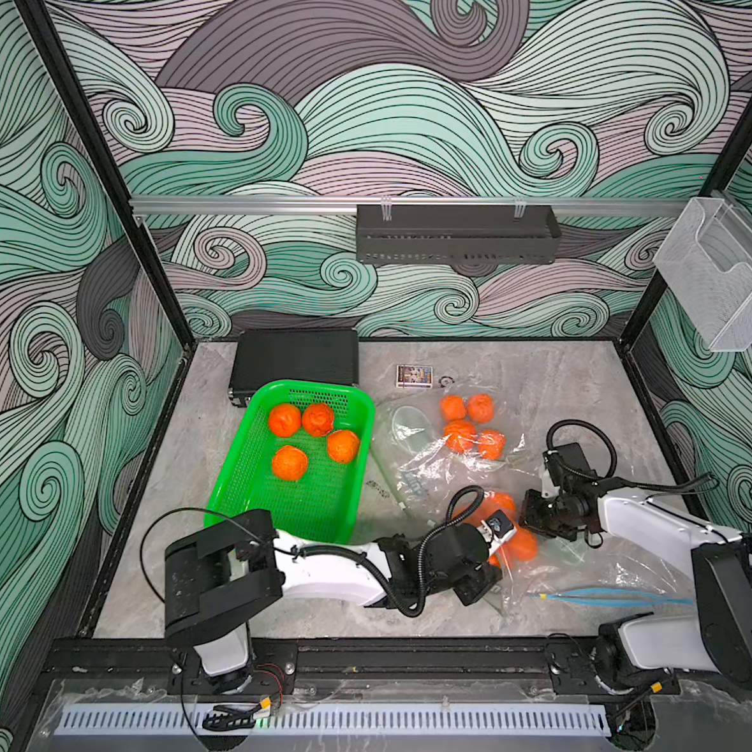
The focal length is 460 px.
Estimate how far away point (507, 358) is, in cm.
120.2
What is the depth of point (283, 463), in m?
0.925
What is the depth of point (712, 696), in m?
0.724
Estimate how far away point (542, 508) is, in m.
0.808
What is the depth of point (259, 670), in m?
0.741
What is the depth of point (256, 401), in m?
0.998
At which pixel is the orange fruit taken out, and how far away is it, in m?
(284, 420), 0.987 m
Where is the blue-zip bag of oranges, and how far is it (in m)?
(573, 583), 0.836 m
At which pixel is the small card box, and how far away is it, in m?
(408, 376), 1.135 m
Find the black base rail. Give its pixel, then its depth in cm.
(273, 663), 74.5 cm
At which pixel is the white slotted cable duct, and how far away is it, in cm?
(287, 721), 71.0 cm
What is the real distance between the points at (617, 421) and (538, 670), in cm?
56.8
